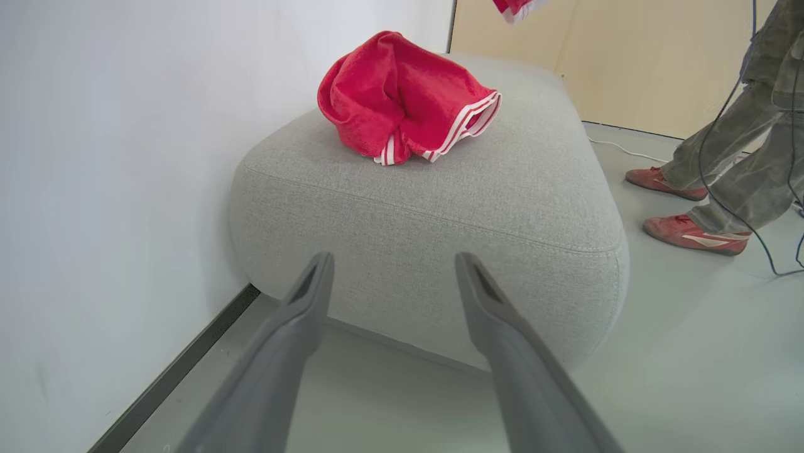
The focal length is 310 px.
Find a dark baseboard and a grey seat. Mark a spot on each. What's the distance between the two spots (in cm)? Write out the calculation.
Dark baseboard: at (183, 365), depth: about 48.6 cm
Grey seat: at (440, 207), depth: about 35.4 cm
Offset across the image: about 47.1 cm
Depth offset = 48.6 - 35.4 = 13.2 cm
Straight-line distance = sqrt(offset across the image^2 + depth offset^2) = sqrt(47.1^2 + 13.2^2) = 48.9 cm
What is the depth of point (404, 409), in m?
0.479
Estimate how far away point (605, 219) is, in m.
0.354
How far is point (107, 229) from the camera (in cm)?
33.9
